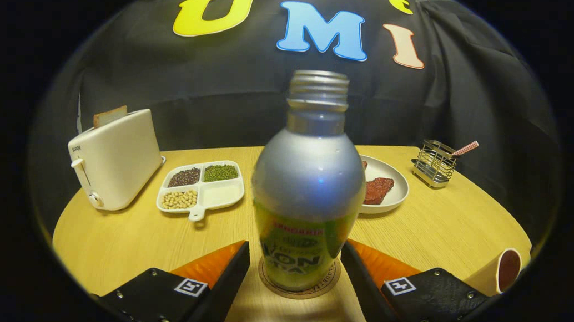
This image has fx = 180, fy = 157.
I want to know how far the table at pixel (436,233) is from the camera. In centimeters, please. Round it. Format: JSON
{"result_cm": 20}
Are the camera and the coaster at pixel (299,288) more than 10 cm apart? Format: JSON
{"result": true}
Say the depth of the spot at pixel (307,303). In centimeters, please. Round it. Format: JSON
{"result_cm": 13}
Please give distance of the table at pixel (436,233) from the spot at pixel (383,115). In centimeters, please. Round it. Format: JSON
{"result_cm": 58}
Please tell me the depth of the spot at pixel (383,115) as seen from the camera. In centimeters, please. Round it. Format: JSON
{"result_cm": 64}
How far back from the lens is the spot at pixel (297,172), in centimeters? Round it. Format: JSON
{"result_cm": 7}
